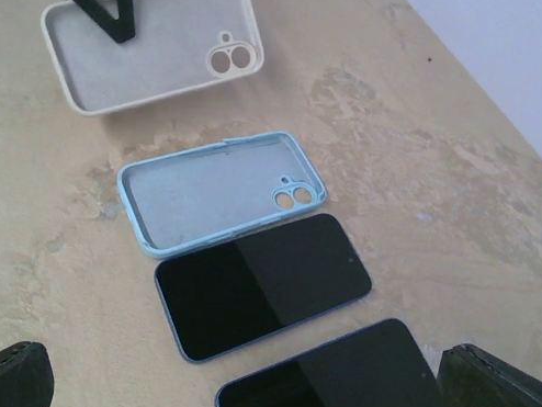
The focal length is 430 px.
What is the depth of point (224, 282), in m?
0.29
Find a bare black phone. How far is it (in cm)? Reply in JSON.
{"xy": [230, 293], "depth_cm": 28.5}
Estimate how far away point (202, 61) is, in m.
0.33
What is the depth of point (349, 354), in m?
0.28
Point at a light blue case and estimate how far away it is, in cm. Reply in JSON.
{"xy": [193, 199], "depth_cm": 31.7}
